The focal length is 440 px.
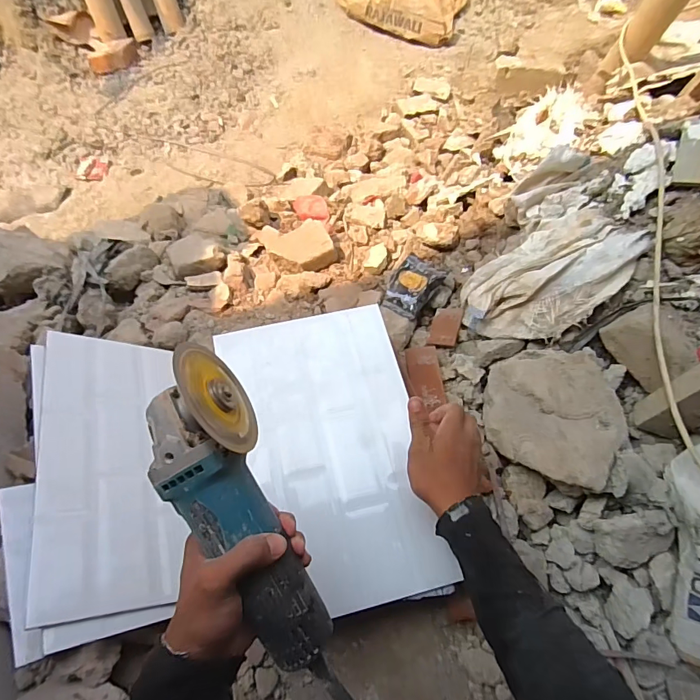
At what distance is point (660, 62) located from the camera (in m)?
1.076

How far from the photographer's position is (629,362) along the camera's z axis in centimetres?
62.4

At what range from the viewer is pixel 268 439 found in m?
0.564

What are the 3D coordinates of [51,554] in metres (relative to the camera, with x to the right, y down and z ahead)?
(-0.318, 0.221, 0.453)

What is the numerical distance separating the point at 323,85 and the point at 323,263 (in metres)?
0.717

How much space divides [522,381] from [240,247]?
688 millimetres

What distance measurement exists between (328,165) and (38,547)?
40.65 inches

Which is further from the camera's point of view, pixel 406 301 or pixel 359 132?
pixel 359 132

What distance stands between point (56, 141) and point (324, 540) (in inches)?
54.07

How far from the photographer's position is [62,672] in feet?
1.455

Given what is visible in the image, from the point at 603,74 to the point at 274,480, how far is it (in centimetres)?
115.5

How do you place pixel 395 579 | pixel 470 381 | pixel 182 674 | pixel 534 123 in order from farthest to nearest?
pixel 534 123
pixel 470 381
pixel 395 579
pixel 182 674

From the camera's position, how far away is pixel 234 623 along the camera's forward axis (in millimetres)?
316

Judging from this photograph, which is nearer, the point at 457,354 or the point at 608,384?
the point at 608,384

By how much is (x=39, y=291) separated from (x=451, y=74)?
124.9cm

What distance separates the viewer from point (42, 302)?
89.6cm

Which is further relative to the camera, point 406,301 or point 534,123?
point 534,123

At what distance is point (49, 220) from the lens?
1142 mm

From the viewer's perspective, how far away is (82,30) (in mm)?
1528

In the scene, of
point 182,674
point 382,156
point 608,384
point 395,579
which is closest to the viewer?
point 182,674

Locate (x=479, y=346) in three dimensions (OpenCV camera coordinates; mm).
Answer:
(208, -1, 694)

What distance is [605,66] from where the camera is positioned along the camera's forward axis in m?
1.071

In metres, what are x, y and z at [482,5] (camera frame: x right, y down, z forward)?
(0.437, -1.110, 1.532)
